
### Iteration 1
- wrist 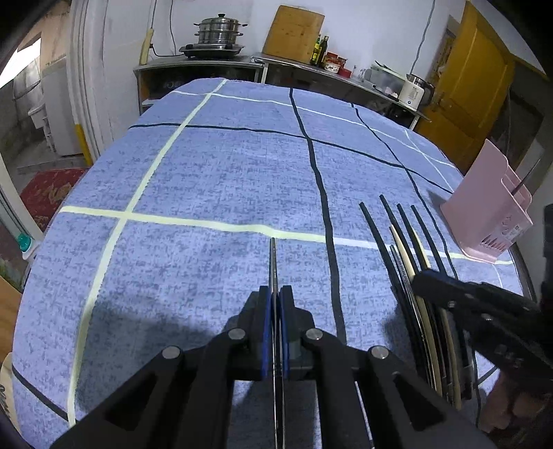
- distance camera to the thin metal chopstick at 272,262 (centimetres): 14.0
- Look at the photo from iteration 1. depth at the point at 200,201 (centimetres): 15.8

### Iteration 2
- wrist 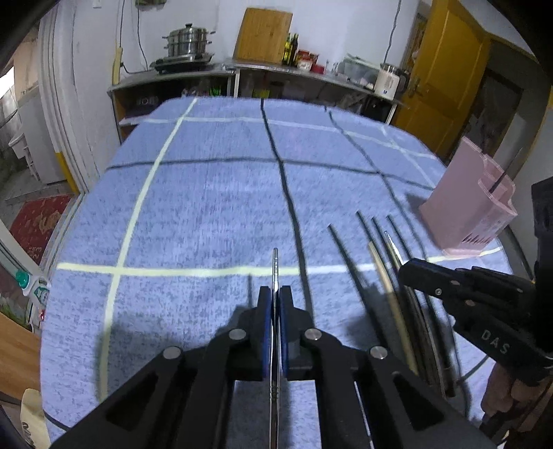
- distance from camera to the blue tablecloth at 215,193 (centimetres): 21.5
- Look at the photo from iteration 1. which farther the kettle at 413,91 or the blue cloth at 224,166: kettle

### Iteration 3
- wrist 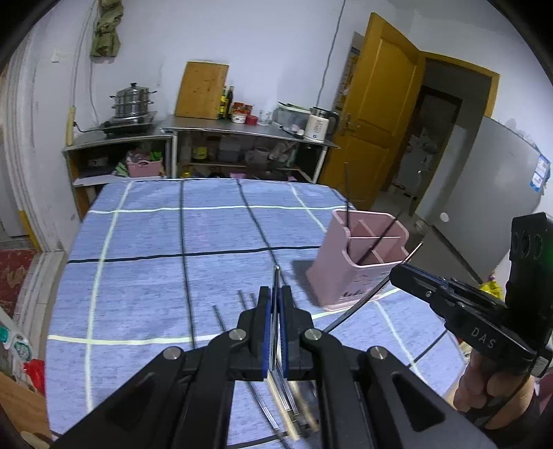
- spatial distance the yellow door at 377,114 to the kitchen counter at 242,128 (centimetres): 111.0
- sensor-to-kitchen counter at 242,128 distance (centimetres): 120.1

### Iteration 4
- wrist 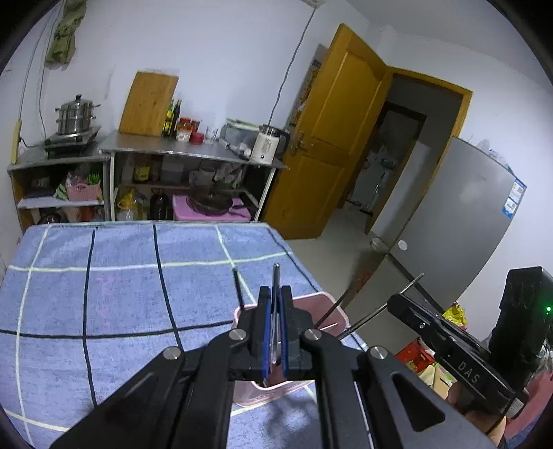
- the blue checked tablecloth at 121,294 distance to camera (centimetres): 30.2
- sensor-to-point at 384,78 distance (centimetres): 130.1
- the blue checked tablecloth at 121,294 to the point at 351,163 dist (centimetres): 197.9
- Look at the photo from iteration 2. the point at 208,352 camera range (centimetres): 6.6
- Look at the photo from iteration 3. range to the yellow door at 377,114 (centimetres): 138.2

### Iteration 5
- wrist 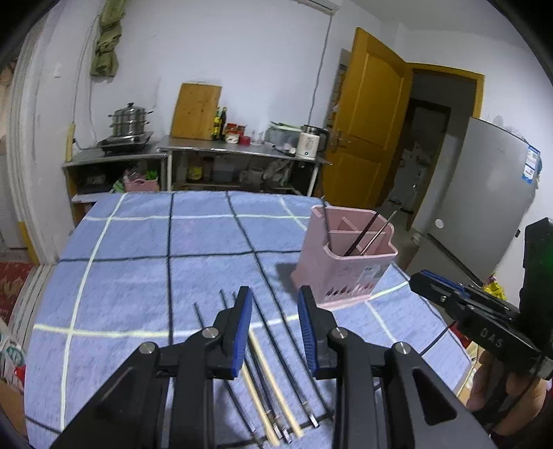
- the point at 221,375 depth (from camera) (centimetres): 6.5
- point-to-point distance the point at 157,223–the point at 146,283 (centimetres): 18.9
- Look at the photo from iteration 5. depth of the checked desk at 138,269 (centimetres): 30.7

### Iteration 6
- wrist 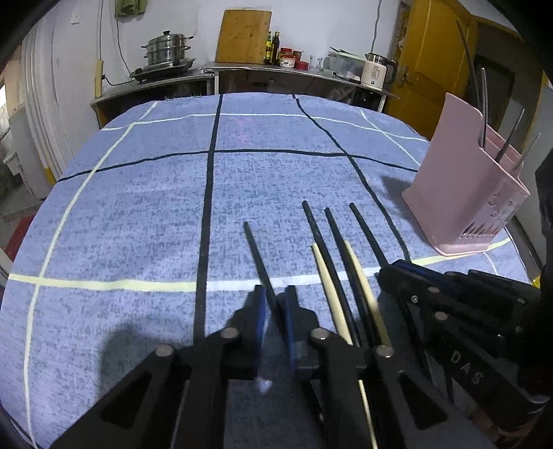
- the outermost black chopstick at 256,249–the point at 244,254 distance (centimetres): 0.9
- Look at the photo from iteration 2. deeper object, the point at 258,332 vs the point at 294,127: point at 294,127
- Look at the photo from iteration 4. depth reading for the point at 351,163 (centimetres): 181.0
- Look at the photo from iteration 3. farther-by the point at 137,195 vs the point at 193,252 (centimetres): 9.1
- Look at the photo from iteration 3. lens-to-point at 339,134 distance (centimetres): 142.1
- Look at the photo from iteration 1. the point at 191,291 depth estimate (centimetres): 11.6
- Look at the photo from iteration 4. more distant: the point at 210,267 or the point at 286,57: point at 286,57
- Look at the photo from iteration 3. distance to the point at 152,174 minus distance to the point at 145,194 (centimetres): 59.9
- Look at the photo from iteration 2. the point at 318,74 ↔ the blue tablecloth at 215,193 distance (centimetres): 127.5
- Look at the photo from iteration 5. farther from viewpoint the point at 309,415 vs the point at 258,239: point at 258,239
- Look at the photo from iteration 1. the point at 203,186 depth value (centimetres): 16.7
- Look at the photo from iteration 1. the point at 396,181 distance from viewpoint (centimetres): 24.8
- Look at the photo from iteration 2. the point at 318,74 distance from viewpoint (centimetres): 99.6
